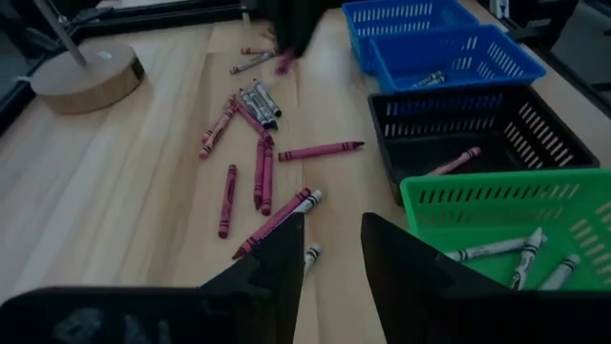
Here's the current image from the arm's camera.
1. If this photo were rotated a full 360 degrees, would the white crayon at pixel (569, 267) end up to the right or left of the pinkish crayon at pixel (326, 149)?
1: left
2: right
2
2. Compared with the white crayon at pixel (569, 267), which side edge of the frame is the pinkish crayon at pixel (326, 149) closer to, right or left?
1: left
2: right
1
